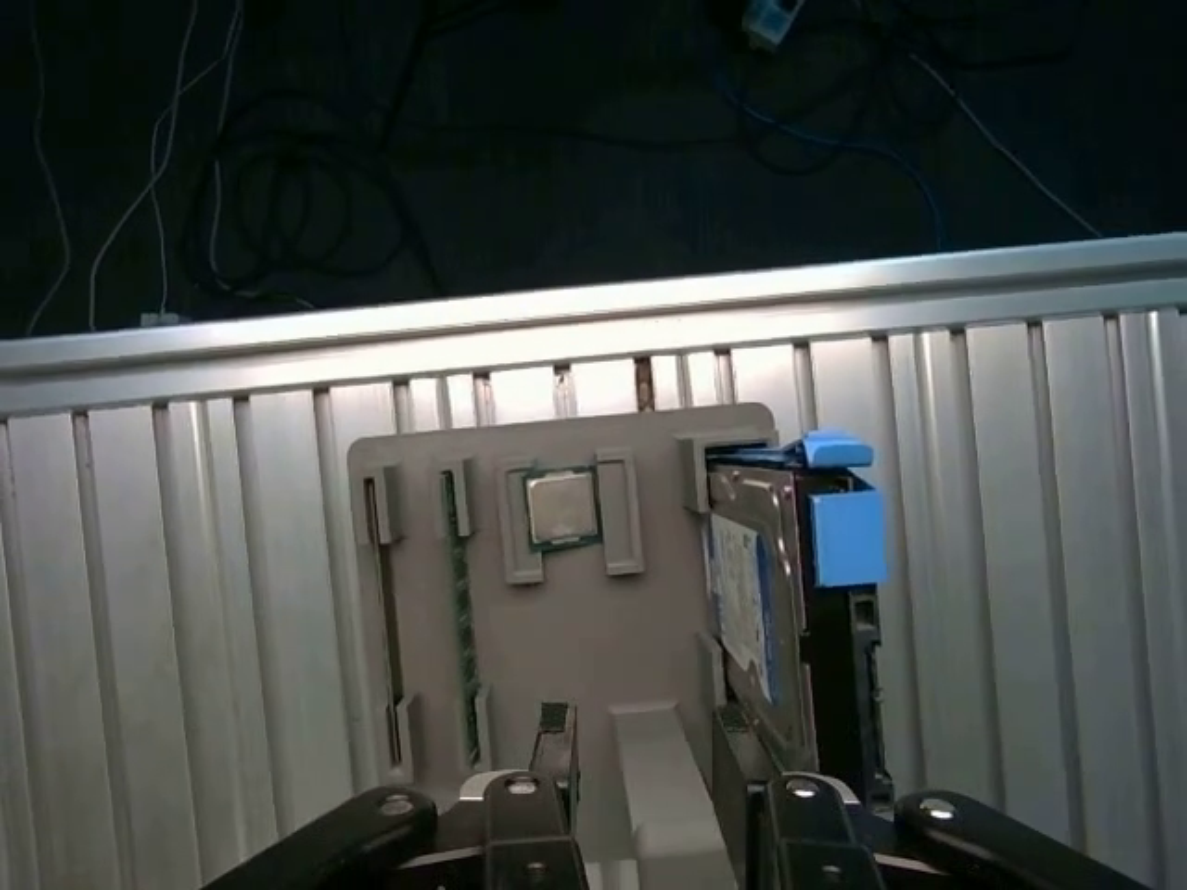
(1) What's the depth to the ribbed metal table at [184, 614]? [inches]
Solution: It's 14.2 inches away.
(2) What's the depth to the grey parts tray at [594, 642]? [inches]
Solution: It's 14.0 inches away.
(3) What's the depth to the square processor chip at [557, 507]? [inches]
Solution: It's 13.6 inches away.
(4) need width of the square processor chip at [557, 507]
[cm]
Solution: Around 3.3 centimeters, I'd say.
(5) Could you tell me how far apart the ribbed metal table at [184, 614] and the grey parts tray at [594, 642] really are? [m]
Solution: Somewhere around 0.204 meters.
